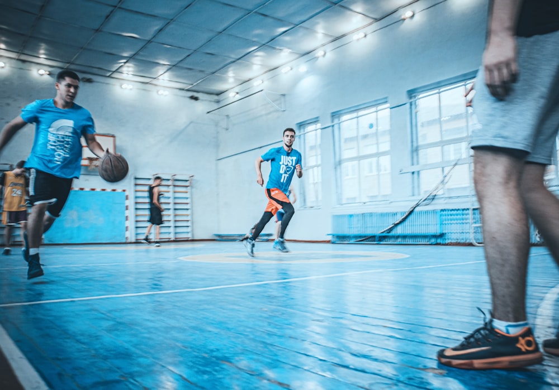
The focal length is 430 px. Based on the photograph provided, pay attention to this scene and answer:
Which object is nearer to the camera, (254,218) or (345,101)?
(345,101)

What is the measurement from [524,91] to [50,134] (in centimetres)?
353

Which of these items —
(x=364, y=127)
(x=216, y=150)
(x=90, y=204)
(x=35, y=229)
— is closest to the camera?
(x=35, y=229)

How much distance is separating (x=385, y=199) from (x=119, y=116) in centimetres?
912

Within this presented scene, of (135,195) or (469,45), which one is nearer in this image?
(469,45)

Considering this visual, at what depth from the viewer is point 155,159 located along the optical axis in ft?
48.0

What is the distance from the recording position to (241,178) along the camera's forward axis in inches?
582

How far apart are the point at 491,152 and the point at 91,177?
13.8 m

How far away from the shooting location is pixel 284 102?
12.9 metres

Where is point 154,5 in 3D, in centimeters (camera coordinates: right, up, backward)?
(-275, 415, -937)

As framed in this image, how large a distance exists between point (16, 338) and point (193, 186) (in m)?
14.3

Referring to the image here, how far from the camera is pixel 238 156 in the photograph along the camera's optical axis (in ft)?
48.8

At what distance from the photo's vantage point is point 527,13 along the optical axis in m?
1.19

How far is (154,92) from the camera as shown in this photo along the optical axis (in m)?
14.8

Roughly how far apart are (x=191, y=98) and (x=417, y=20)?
8896mm

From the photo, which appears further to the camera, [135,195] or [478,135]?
[135,195]

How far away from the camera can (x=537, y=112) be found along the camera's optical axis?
1.15 m

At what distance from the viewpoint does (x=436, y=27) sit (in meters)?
8.78

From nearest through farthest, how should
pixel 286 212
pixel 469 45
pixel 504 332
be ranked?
pixel 504 332 < pixel 286 212 < pixel 469 45

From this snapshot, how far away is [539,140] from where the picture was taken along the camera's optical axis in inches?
52.1

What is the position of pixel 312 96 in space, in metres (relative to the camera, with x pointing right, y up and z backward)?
(0.90, 2.73, -11.83)

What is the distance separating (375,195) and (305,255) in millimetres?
5132

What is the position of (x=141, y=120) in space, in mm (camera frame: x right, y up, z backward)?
(-4670, 2529, -14445)
